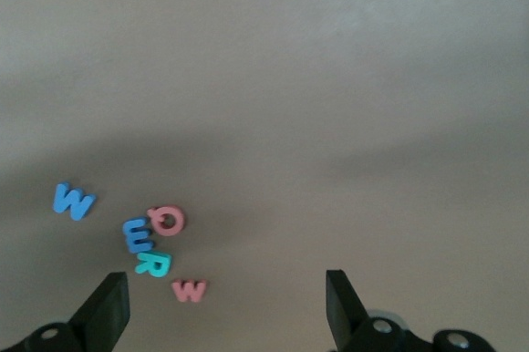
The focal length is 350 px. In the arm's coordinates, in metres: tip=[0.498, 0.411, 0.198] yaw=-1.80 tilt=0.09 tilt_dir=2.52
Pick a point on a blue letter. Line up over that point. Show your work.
Blue letter: at (65, 198)
Where the gripper would land: (245, 169)
Gap right in the image ≈ -0.184 m
Gap up in the image ≈ -0.027 m
Image right, in the arm's axes = (cos(yaw), sin(yaw)) = (cos(-1.80), sin(-1.80)) = (-0.227, -0.974)
Image up, in the arm's axes = (-sin(yaw), cos(yaw)) = (0.974, -0.227)
Move = gap right × image right + gap up × image up = -0.184 × (-0.227, -0.974) + (-0.027) × (0.974, -0.227) = (0.015, 0.185) m
New position = tip + move = (0.498, 0.411) + (0.015, 0.185) = (0.513, 0.596) m
Length of the move = √(0.015² + 0.185²) = 0.186 m
Lined up already (within 0.02 m)? 0.186 ≥ 0.02, so no
